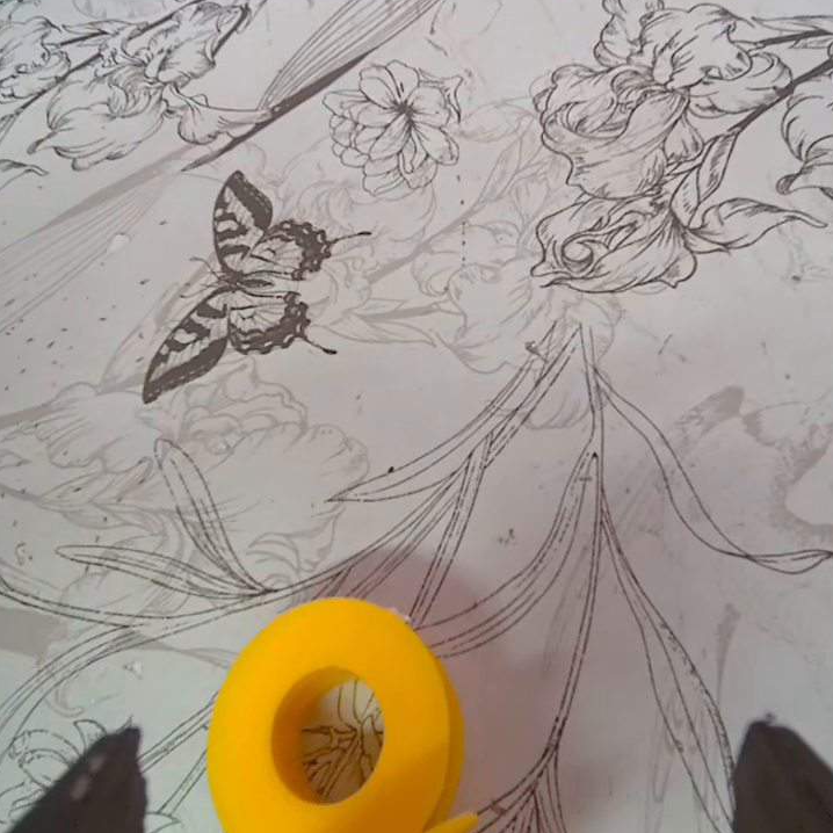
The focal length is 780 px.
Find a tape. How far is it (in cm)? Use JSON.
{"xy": [332, 643], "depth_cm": 19.3}
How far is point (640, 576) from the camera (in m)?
0.212
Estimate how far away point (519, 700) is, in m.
0.203
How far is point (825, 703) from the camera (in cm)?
19.2
